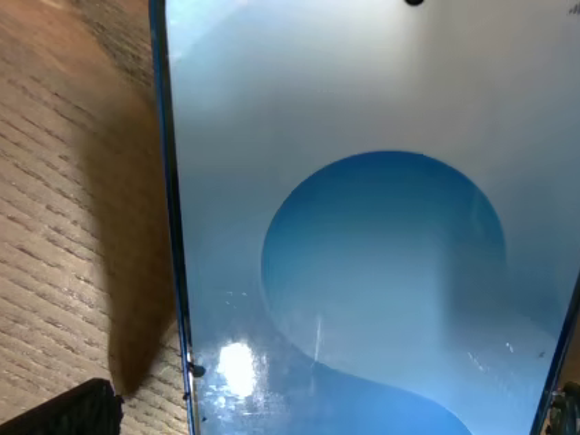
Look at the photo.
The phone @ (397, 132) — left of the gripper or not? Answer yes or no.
No.
